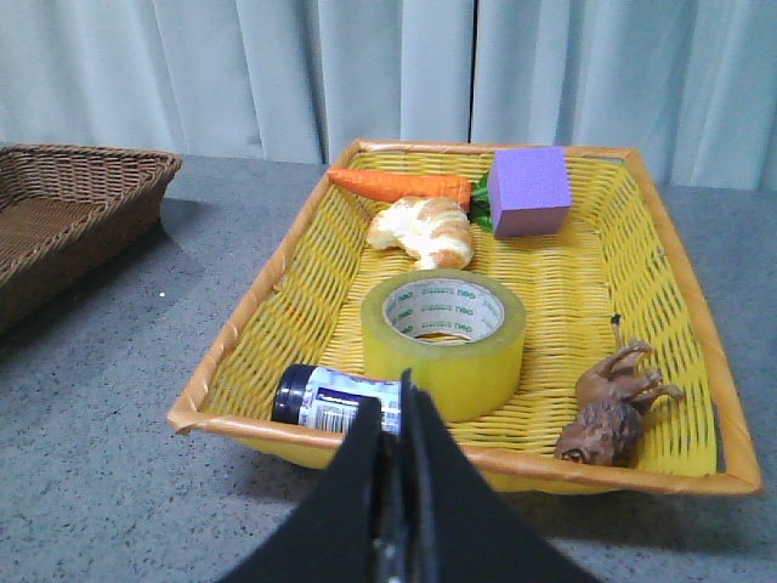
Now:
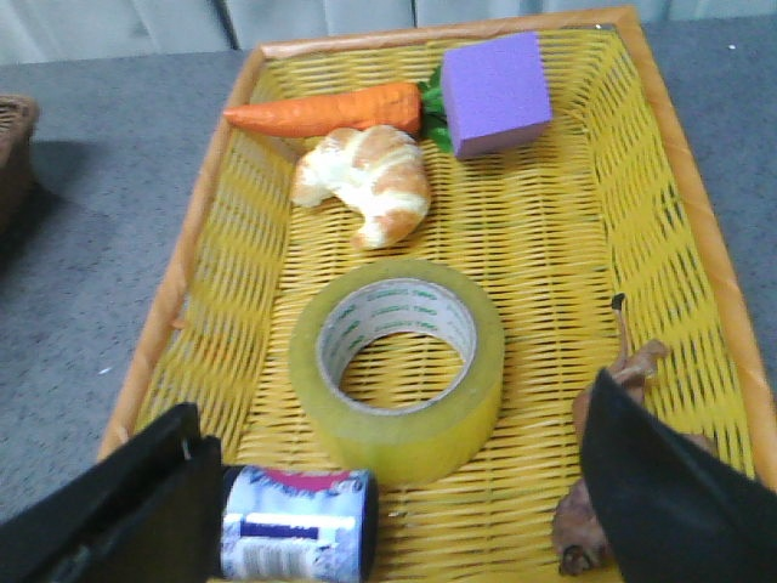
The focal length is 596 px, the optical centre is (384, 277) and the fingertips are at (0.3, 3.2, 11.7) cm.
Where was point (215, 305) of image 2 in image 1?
[302, 289]
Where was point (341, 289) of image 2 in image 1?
[403, 280]
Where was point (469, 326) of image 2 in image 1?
[499, 311]
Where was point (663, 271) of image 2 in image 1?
[651, 303]
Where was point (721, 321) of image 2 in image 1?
[691, 320]
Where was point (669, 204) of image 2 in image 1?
[657, 258]
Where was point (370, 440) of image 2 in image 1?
[421, 356]
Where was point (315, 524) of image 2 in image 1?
[375, 395]
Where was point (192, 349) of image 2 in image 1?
[283, 307]
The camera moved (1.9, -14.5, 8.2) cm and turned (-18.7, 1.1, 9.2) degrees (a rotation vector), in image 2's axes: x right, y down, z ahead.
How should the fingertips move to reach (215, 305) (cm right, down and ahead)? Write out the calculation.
Same point in image 1: (302, 289)
Lens distortion: small
With the camera's turn undone = (302, 289) rotated by (18.7, -1.1, -9.2) degrees = (273, 104)
Disparity in y = 104 − 305 = -201 px
Pixels from centre = 104 − 277 = -173 px
Depth = (focal length × move down − pixels from centre × move ahead) ÷ disparity = (596 × (-14.5) − (-173) × 8.2) ÷ (-201) = (-8642 − (-1418.6)) ÷ (-201) = -7223.4 ÷ (-201) = 35.9 cm
Right of the camera = (x − centre x) × depth ÷ focal length = (215 − 384) × 35.9 ÷ 596 = -10.2 cm
Down from the camera = (y − centre y) × depth ÷ focal length = (305 − 277) × 35.9 ÷ 596 = 1.7 cm
From the fingertips = (right, down, depth) − fingertips = (-10.2, 1.7, 35.9) − (0.3, 3.2, 11.7) = (-10.5, -1.5, 24.2) cm
Between the fingers? no
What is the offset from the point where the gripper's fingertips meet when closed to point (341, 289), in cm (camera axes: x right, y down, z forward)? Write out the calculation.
Same point in image 1: (403, 280)
Lens distortion: small
With the camera's turn undone = (403, 280) rotated by (18.7, -1.1, -9.2) degrees = (376, 77)
Disparity in y = 77 − 289 = -212 px
Pixels from centre = 77 − 277 = -200 px
Depth = (focal length × move down − pixels from centre × move ahead) ÷ disparity = (596 × (-14.5) − (-200) × 8.2) ÷ (-212) = (-8642 − (-1640)) ÷ (-212) = -7002 ÷ (-212) = 33.0 cm
Right of the camera = (x − centre x) × depth ÷ focal length = (341 − 384) × 33.0 ÷ 596 = -2.4 cm
Down from the camera = (y − centre y) × depth ÷ focal length = (289 − 277) × 33.0 ÷ 596 = 0.7 cm
From the fingertips = (right, down, depth) − fingertips = (-2.4, 0.7, 33.0) − (0.3, 3.2, 11.7) = (-2.7, -2.5, 21.3) cm
Between the fingers? no
